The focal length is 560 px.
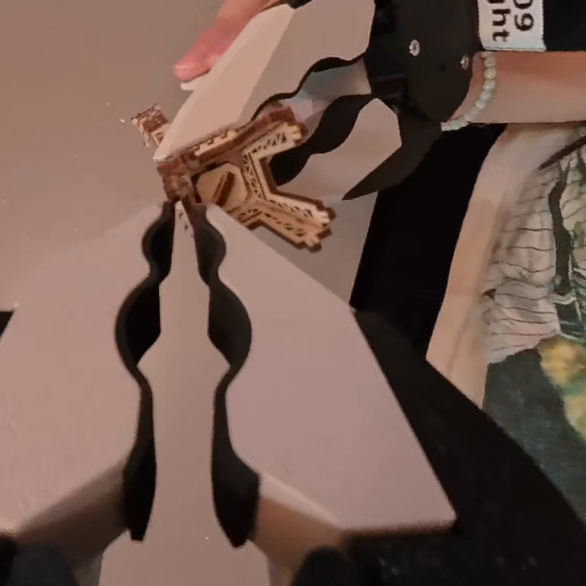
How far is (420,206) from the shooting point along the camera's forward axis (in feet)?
1.570

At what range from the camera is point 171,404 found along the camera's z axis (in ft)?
1.380

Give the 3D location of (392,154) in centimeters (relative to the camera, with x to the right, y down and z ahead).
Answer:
(3.6, -5.6, 22.8)

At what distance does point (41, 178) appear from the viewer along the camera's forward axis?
1.331 feet

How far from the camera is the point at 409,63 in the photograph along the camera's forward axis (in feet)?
0.723

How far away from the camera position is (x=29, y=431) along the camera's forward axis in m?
0.070

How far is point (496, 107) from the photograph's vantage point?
0.410 meters

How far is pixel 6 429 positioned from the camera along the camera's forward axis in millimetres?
70

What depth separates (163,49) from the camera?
0.405 meters

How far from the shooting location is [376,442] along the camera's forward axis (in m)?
0.078
